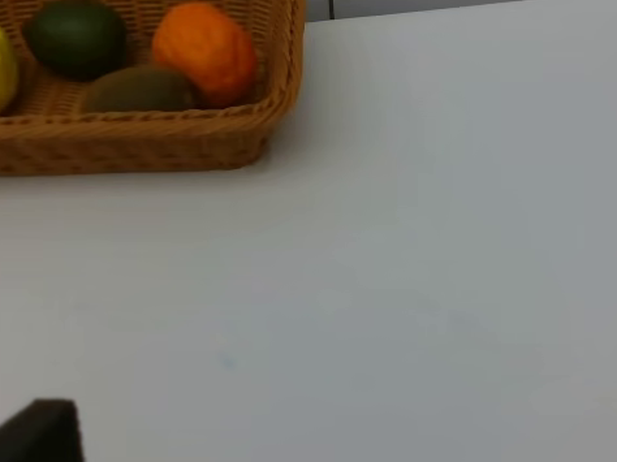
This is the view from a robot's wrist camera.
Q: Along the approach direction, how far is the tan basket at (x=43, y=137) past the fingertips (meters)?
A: 0.387 meters.
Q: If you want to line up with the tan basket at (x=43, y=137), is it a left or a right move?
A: Left.
